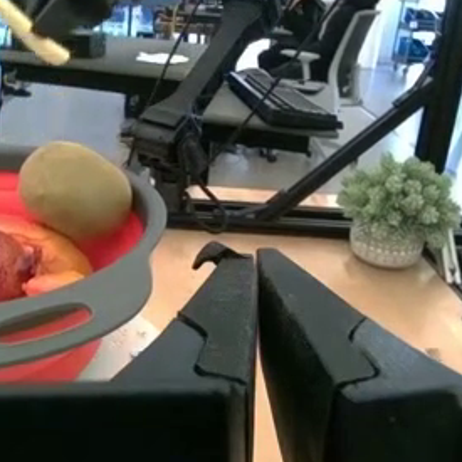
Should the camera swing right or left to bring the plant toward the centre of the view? Right
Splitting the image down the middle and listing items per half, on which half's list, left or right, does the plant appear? Right
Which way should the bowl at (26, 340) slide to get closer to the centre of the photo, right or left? Right
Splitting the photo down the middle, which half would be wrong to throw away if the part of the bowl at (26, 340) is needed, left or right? Left
